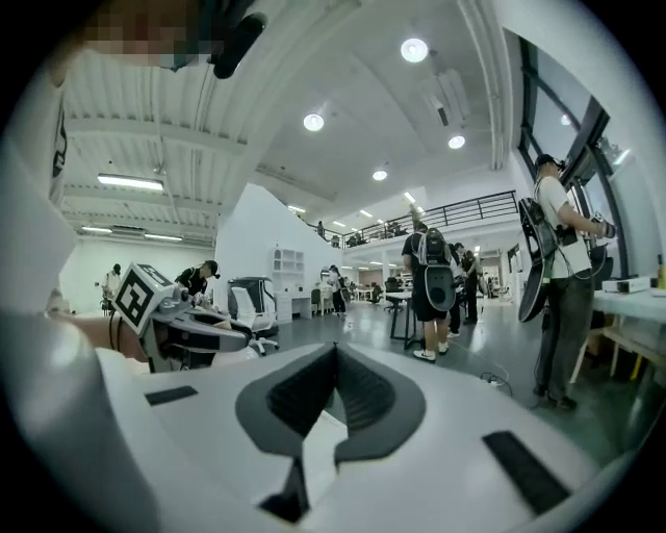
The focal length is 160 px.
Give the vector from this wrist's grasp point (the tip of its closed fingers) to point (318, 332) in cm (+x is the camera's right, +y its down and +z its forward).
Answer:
(-31.8, 126.1, 284.6)

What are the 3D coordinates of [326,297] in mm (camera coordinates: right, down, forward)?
(-290, 984, 4885)

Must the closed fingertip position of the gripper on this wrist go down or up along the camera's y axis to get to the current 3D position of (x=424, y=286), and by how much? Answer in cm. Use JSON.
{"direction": "down", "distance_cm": 17.3}

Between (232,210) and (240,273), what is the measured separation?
1290mm

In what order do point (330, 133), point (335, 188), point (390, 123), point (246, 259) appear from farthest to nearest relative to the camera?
point (335, 188) → point (330, 133) → point (390, 123) → point (246, 259)

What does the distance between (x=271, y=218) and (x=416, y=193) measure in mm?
6557

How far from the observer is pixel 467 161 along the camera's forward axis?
407.1cm

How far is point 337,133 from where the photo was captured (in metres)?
4.315

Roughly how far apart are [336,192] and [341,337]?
7.141m

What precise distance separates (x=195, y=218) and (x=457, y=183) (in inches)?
339.56

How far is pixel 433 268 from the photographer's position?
60.59 inches

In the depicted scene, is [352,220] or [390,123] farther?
[352,220]

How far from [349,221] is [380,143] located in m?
4.304

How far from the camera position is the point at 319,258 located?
209.96 inches

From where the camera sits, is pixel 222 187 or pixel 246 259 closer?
pixel 222 187

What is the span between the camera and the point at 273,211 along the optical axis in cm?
414.0

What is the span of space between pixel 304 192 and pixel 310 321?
6.230m

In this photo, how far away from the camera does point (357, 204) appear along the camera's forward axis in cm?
768.9

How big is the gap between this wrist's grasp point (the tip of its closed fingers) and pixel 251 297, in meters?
2.735

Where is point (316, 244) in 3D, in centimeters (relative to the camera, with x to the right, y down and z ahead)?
(-63.9, -75.7, 534.4)

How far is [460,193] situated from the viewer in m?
4.550

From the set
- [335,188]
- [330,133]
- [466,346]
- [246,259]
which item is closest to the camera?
[466,346]

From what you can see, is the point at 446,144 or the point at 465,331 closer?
the point at 465,331

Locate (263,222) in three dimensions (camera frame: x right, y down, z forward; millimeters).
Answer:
(-1864, -1142, 3801)

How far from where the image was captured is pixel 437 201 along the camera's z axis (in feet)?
17.287

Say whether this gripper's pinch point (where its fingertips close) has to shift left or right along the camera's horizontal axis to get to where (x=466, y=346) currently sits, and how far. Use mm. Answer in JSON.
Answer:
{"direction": "right", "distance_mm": 1851}

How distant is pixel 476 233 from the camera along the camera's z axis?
13.420 feet
